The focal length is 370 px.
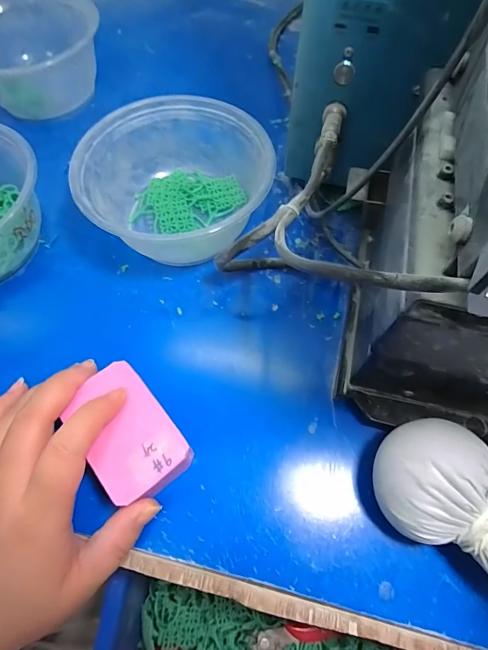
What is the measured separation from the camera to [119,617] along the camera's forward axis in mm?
257

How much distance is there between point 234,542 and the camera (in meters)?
0.205

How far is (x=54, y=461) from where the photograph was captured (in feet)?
0.587

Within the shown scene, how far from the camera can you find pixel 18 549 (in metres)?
0.171

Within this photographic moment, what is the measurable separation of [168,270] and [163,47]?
28.8 centimetres

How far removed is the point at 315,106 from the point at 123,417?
0.231 metres

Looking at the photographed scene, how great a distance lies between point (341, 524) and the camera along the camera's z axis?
0.685 ft

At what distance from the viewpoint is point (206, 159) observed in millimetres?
314

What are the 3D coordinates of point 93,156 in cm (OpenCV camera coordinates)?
(-10.7, -12.0, 26.8)

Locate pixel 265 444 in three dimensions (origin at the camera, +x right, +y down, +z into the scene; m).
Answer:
(0.013, 0.073, 0.229)

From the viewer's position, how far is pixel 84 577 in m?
0.182

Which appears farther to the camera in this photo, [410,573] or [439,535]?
[410,573]

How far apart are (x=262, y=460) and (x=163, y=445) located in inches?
2.43

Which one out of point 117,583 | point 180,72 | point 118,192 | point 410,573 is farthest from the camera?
point 180,72

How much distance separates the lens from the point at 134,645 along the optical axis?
28.9 centimetres

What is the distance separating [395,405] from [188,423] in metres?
0.126

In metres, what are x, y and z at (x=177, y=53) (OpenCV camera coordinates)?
(-0.072, -0.295, 0.406)

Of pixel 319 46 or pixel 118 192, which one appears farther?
pixel 118 192

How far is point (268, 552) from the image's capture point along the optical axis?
20.3 cm

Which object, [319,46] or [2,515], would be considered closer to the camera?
[2,515]

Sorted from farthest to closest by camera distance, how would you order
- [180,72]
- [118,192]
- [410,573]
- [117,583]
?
[180,72] → [118,192] → [117,583] → [410,573]

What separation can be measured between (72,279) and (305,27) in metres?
0.224

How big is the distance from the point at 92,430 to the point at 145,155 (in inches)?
8.77
